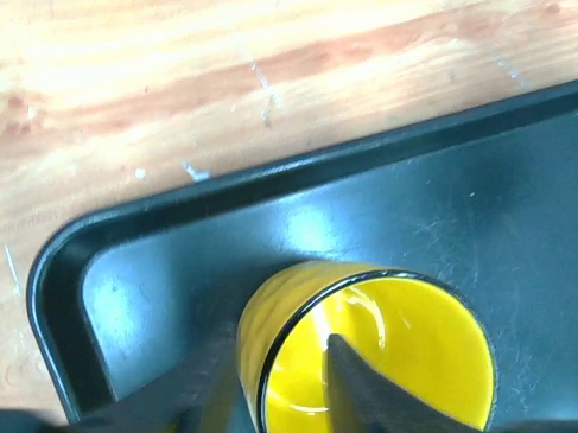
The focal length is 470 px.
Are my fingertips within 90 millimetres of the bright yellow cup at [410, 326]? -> yes
